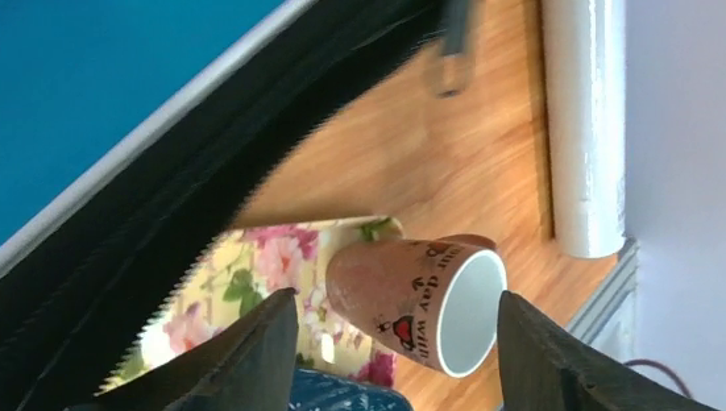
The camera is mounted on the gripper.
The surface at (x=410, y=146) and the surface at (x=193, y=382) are 0.30 m apart.
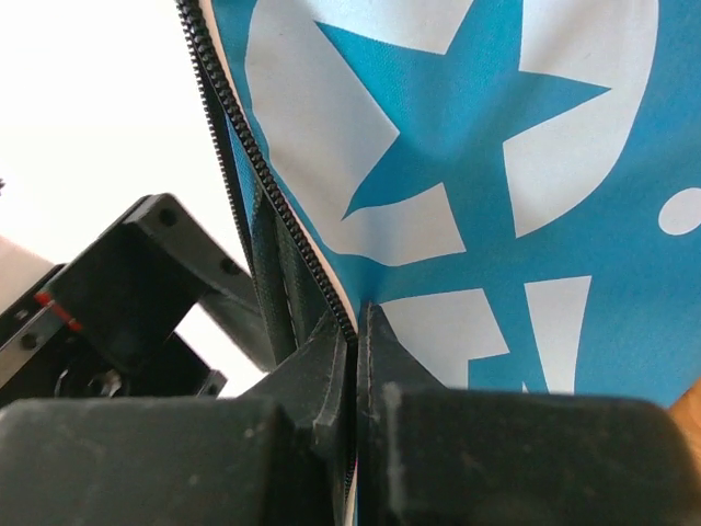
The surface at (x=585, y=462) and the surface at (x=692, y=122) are 0.16 m apart.
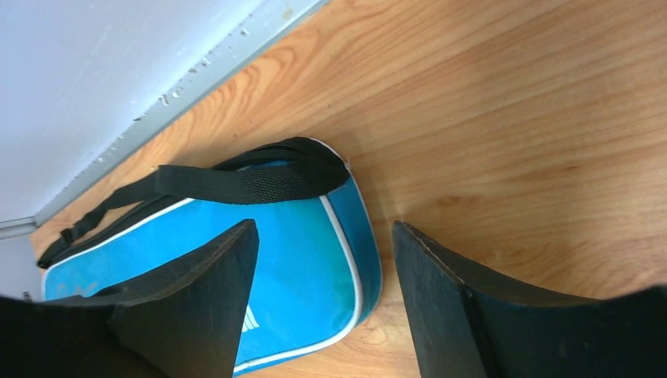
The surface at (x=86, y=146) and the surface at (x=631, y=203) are 0.42 m apart.
